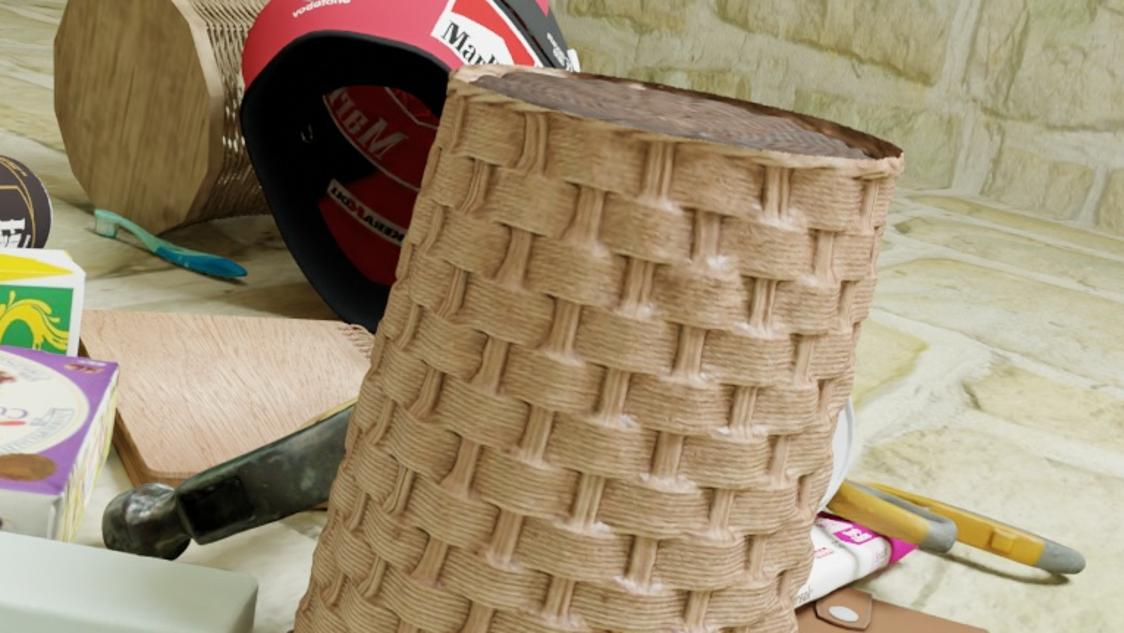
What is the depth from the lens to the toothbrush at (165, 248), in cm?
91.3
